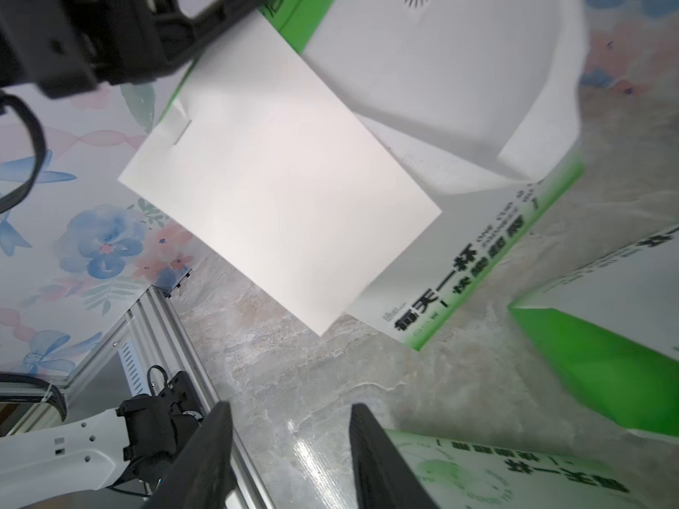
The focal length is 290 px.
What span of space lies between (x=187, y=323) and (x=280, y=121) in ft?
1.659

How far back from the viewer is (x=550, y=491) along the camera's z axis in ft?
0.809

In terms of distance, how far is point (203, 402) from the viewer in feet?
1.443

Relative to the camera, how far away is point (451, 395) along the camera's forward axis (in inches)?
14.60

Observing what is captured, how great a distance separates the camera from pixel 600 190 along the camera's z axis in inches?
16.42

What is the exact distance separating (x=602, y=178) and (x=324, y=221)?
1.440ft

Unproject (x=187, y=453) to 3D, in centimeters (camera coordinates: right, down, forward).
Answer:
(-3.8, 4.6, 6.6)

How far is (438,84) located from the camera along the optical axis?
0.155m

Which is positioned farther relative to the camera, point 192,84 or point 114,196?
point 114,196

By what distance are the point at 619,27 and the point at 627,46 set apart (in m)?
0.027

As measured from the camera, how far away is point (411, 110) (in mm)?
155

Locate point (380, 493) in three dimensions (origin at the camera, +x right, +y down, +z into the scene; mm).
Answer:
(9, 50, 66)

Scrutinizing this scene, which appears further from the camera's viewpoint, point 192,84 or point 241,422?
point 241,422

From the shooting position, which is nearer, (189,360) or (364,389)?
(364,389)

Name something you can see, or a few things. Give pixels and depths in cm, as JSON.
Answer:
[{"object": "plain white rectangular paper receipt", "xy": [278, 176], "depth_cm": 13.9}]

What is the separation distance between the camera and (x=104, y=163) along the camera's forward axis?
0.387m

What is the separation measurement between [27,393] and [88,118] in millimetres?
524

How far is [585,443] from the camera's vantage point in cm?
33.2
